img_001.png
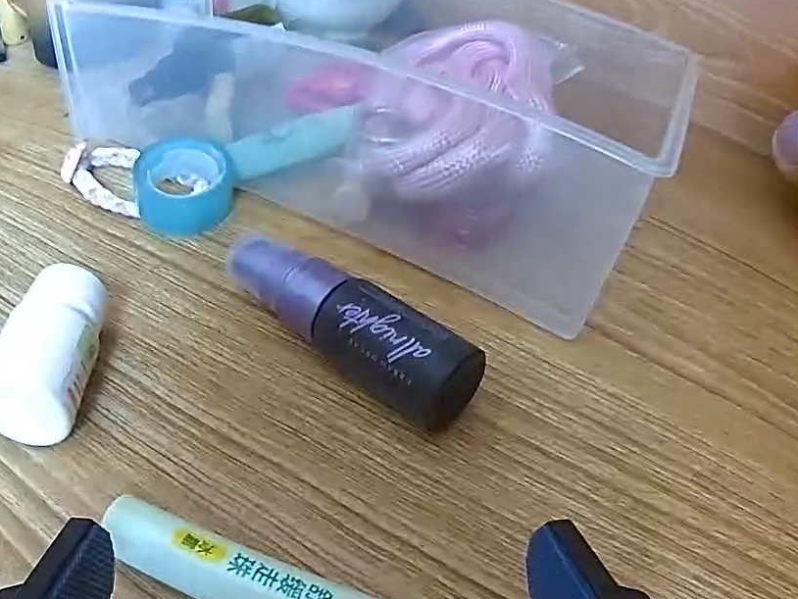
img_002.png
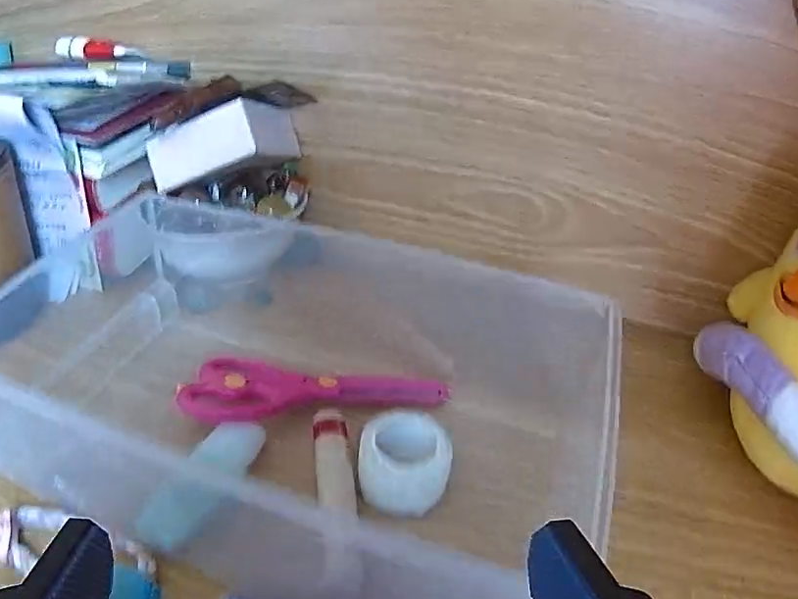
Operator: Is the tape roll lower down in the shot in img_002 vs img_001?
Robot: yes
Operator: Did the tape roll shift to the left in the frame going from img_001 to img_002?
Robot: no
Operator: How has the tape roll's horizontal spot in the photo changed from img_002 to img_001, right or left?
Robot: left
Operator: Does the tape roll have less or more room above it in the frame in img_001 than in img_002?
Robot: less
